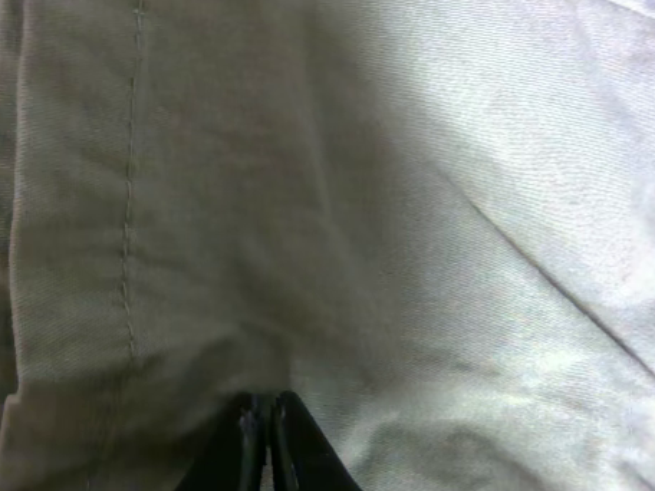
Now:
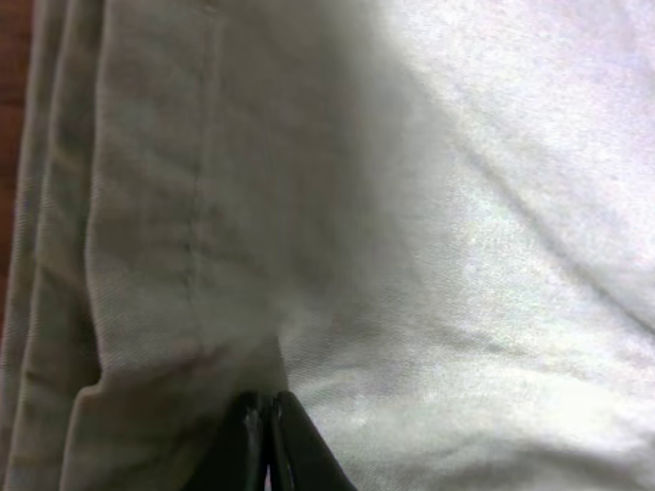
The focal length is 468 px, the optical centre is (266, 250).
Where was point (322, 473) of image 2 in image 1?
on the gripper
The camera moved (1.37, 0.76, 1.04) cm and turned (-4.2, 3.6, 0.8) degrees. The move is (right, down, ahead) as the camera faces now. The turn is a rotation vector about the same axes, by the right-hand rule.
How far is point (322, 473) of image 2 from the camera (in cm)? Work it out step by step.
Same point in image 1: it moves with the camera, so can't triangulate
Depth by eye: about 6.1 cm
